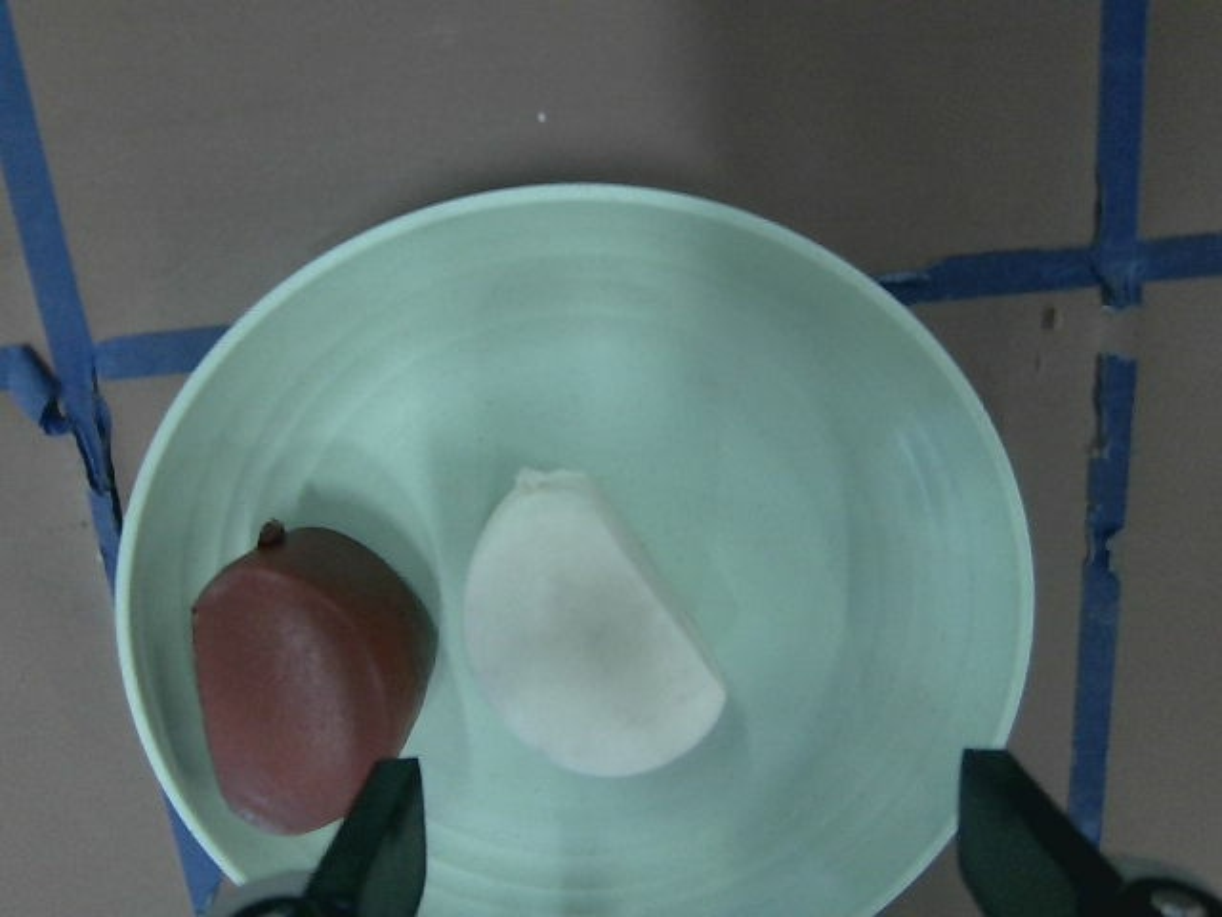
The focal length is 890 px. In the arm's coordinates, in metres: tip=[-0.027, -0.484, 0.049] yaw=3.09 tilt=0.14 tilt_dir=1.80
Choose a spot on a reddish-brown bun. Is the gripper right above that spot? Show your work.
Reddish-brown bun: at (306, 700)
Going straight down, the gripper lands at: (671, 706)
Offset right in the picture ~ -0.074 m
Offset up in the picture ~ 0.007 m
Picture right, in the arm's axes = (cos(yaw), sin(yaw)) = (cos(3.09), sin(3.09)) = (-0.999, 0.052)
Picture up, in the arm's axes = (-sin(yaw), cos(yaw)) = (-0.052, -0.999)
Move = offset right * picture right + offset up * picture up = -0.074 * (-0.999, 0.052) + 0.007 * (-0.052, -0.999) = (0.074, -0.011) m
Goal = tip + move = (-0.027, -0.484) + (0.074, -0.011) = (0.047, -0.495) m
Length of the move = sqrt(0.074**2 + (-0.011)**2) = 0.075 m
Lined up (within 0.02 m)? 0.075 >= 0.02, so no
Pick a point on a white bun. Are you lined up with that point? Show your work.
White bun: at (590, 648)
Going straight down, the gripper lands at: (671, 706)
Offset right in the picture ~ -0.017 m
Offset up in the picture ~ 0.012 m
Picture right, in the arm's axes = (cos(yaw), sin(yaw)) = (cos(3.09), sin(3.09)) = (-0.999, 0.052)
Picture up, in the arm's axes = (-sin(yaw), cos(yaw)) = (-0.052, -0.999)
Move = offset right * picture right + offset up * picture up = -0.017 * (-0.999, 0.052) + 0.012 * (-0.052, -0.999) = (0.016, -0.013) m
Goal = tip + move = (-0.027, -0.484) + (0.016, -0.013) = (-0.011, -0.497) m
Length of the move = sqrt(0.016**2 + (-0.013)**2) = 0.021 m
Lined up (within 0.02 m)? 0.021 >= 0.02, so no
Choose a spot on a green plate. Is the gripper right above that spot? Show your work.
Green plate: at (842, 421)
Going straight down, the gripper lands at: (671, 706)
Offset right in the picture ~ 0.042 m
Offset up in the picture ~ 0.054 m
Picture right, in the arm's axes = (cos(yaw), sin(yaw)) = (cos(3.09), sin(3.09)) = (-0.999, 0.052)
Picture up, in the arm's axes = (-sin(yaw), cos(yaw)) = (-0.052, -0.999)
Move = offset right * picture right + offset up * picture up = 0.042 * (-0.999, 0.052) + 0.054 * (-0.052, -0.999) = (-0.045, -0.052) m
Goal = tip + move = (-0.027, -0.484) + (-0.045, -0.052) = (-0.072, -0.536) m
Length of the move = sqrt((-0.045)**2 + (-0.052)**2) = 0.069 m
Lined up (within 0.02 m)? 0.069 >= 0.02, so no
